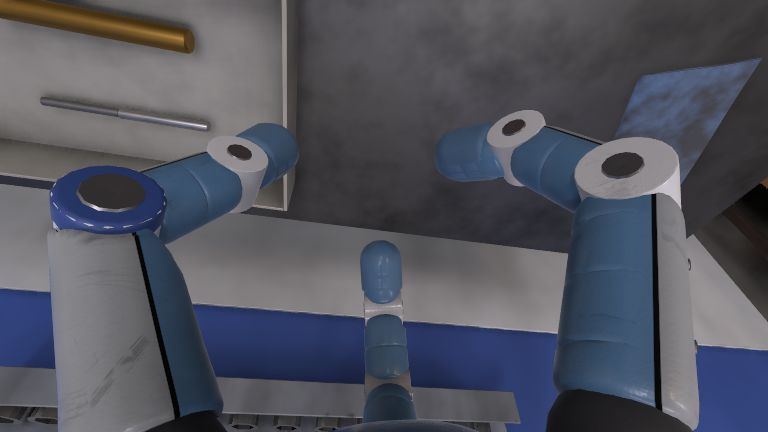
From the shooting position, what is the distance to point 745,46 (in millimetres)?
287

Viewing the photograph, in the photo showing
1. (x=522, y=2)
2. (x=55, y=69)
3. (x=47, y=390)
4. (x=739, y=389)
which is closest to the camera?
(x=522, y=2)

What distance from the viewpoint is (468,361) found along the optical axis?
24.12 inches

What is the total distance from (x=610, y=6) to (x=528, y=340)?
0.583 meters

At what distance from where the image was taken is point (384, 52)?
286 millimetres

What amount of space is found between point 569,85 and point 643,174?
0.294 metres

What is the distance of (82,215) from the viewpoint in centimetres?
6.0

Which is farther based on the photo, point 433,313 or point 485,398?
point 433,313

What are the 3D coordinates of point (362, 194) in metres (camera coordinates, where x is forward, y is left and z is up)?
(0.403, 0.026, 0.026)

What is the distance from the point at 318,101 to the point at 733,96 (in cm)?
38.7

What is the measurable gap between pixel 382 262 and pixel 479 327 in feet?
1.938

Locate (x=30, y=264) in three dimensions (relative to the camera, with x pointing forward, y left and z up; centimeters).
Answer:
(56.7, 59.0, -8.1)

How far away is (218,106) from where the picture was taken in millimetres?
315

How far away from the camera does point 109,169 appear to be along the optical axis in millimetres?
70

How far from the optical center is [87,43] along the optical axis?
0.274 m

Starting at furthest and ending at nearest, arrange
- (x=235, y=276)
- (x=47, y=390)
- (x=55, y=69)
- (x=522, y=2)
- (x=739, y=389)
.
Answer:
(x=739, y=389) → (x=235, y=276) → (x=47, y=390) → (x=55, y=69) → (x=522, y=2)

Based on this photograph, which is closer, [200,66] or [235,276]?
[200,66]

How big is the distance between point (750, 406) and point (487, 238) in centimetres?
70.1

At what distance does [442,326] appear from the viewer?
650 millimetres

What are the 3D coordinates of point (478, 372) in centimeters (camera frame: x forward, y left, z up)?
(60.2, -16.8, -27.8)

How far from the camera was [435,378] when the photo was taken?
580mm

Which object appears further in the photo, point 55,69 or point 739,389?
point 739,389

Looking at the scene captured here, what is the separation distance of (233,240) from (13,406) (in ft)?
1.172
